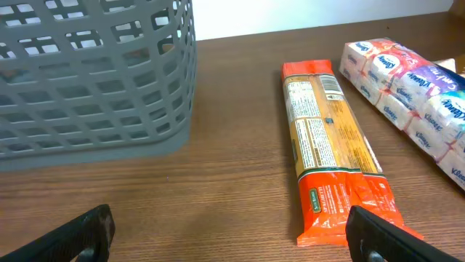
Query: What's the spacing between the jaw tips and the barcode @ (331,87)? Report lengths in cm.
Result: 30.1
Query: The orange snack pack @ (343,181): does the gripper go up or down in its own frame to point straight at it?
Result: down
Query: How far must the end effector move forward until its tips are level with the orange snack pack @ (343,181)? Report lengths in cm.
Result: 11.1
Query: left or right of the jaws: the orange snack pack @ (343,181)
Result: right
